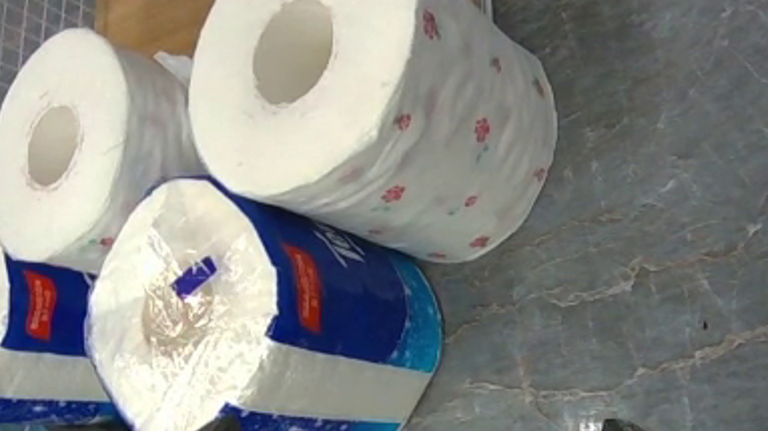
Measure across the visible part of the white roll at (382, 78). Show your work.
Physical span ≈ 15.0 cm
Opposite edges: (208, 18), (555, 139)
Apparent span = sqrt((555 - 208)^2 + (139 - 18)^2) = 367 px
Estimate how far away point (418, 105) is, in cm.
26.2
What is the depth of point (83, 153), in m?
0.337
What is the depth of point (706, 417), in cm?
29.8
